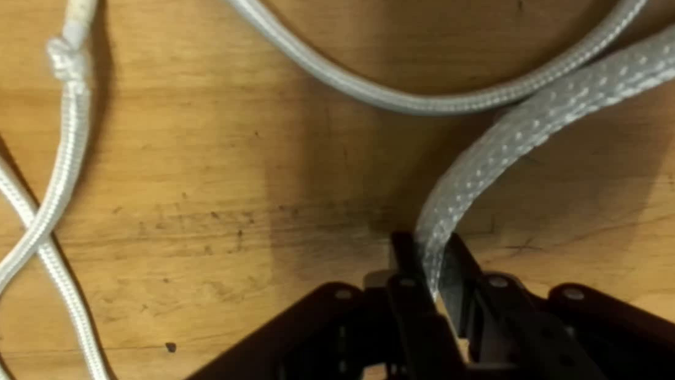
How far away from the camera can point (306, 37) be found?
0.14m

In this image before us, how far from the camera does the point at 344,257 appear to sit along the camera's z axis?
0.17 m

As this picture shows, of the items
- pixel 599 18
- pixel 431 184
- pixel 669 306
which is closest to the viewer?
pixel 599 18

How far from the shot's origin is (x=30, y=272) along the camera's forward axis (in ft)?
0.60

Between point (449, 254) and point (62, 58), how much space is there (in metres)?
0.13

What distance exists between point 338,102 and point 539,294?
11.4 centimetres

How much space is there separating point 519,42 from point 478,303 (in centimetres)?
7.8

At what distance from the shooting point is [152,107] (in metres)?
0.15

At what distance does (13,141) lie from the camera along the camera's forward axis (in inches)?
6.13

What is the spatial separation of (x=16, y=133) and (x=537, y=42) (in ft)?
0.56

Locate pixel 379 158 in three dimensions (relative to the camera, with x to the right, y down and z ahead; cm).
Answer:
(1.5, -1.1, 15.4)

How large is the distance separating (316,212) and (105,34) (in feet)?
0.29

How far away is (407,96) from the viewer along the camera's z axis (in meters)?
0.14

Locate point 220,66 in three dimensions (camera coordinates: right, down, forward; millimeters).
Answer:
(-36, -38, 141)

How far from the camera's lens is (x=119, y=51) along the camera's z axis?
0.14 m

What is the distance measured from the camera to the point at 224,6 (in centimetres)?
13.2

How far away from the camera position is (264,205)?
0.541 feet

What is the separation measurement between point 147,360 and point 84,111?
12.7 centimetres

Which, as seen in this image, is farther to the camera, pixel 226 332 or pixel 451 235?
pixel 226 332

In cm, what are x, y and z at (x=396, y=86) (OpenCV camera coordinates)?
(1.8, -3.2, 14.2)

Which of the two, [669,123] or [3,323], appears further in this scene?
[3,323]

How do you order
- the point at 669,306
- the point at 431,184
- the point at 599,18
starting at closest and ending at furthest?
1. the point at 599,18
2. the point at 431,184
3. the point at 669,306
